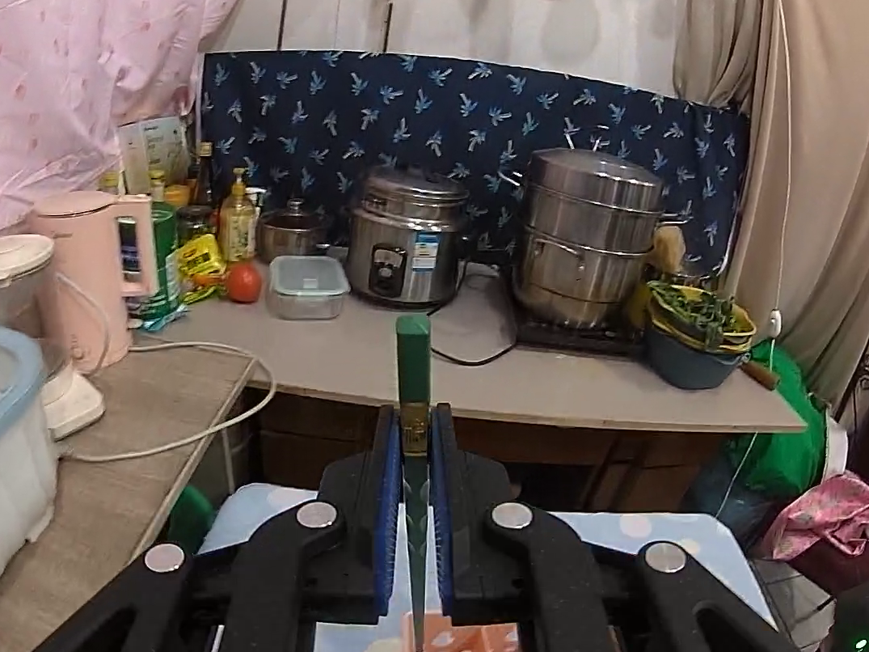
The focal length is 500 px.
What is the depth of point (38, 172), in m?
0.626
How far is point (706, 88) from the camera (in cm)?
109.0
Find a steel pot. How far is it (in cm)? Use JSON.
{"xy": [567, 284], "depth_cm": 90.5}
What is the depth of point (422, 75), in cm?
110.3
